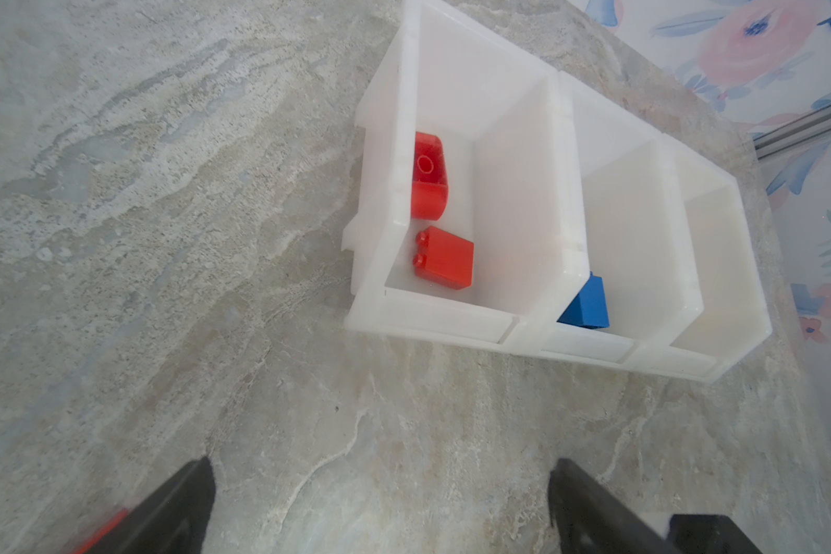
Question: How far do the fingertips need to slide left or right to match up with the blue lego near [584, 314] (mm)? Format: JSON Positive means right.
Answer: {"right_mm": 157}

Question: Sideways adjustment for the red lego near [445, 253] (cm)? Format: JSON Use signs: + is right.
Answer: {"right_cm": 4.8}

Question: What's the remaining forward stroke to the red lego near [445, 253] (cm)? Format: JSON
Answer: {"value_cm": 16.5}

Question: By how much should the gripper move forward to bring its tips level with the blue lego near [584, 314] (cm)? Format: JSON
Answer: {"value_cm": 16.3}

